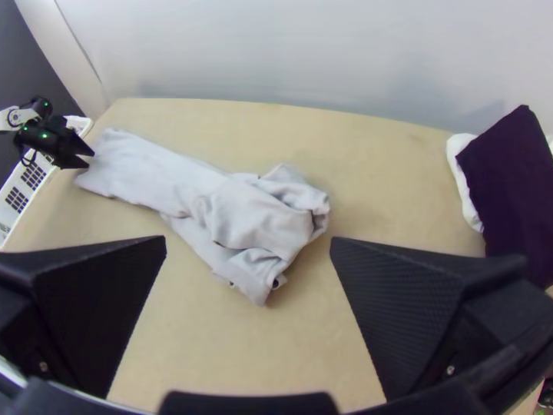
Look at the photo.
[INFO] camera-to-point <259, 147> distance (centimetres): 47.0
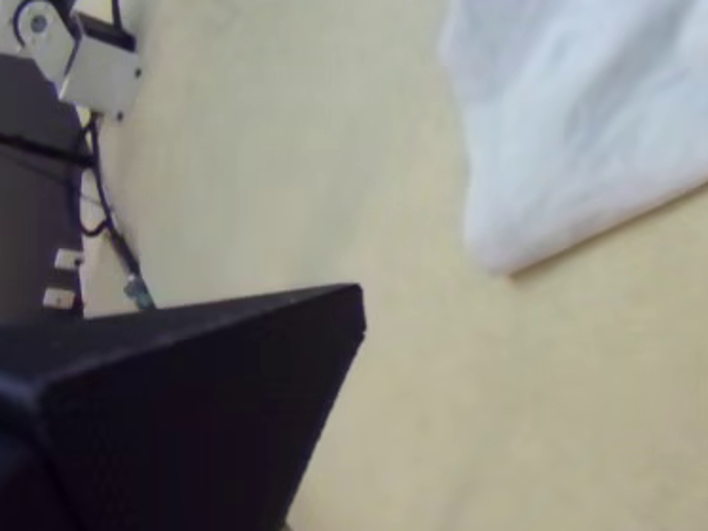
[INFO] camera-to-point <21, 304> distance (centimetres): 208.3
